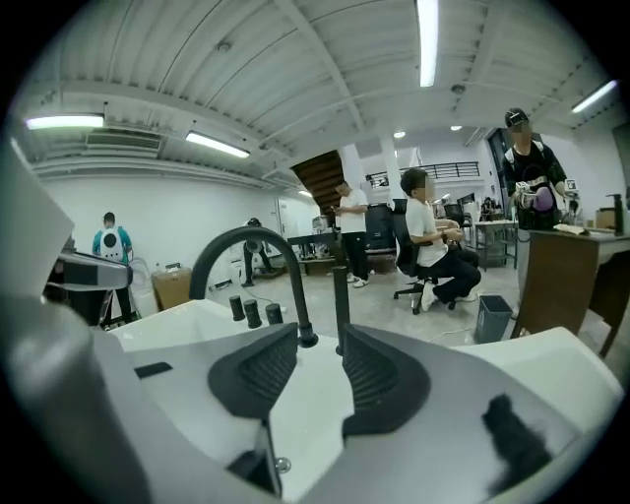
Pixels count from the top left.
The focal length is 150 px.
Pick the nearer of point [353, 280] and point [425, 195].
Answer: Point [425, 195]
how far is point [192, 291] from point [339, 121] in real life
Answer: 3.31 m
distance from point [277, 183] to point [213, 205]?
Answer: 1.99 m
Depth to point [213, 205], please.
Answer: 3.10 m
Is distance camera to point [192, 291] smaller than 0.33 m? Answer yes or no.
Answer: Yes
